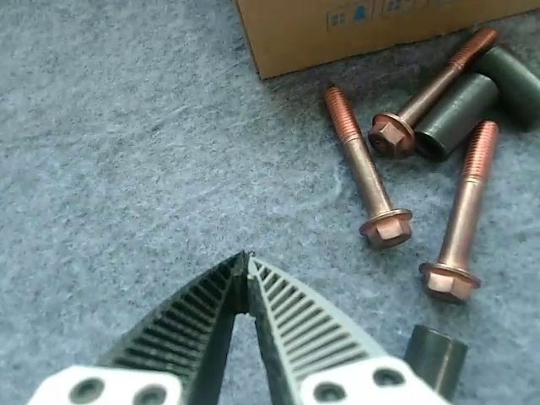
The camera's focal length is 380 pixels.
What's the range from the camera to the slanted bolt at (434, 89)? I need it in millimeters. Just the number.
153
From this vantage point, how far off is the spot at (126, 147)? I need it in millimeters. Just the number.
183
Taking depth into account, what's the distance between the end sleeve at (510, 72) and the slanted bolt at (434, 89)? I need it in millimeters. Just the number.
27
